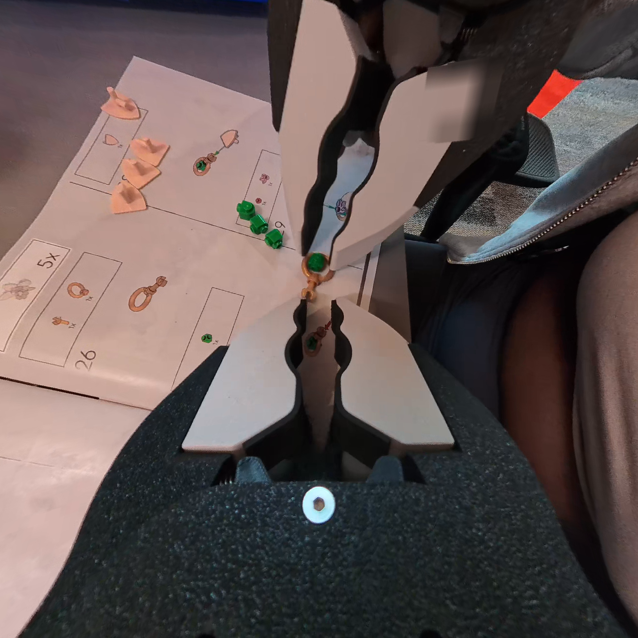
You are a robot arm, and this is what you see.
Judging by eye, pixel (9, 590) is 101 mm from the camera.
In this image, the depth of pixel (446, 460) is roughly 60 mm.
Pixel (446, 460) and pixel (180, 316) are 127 mm apart.
The actual distance between pixel (194, 274) and pixel (9, 590) is close to 142 mm.
Pixel (180, 316) appears at a camera distance of 134 mm.
The distance from the camera to pixel (159, 179) comes out to 149 mm.
The depth at pixel (194, 274) is 140 mm.
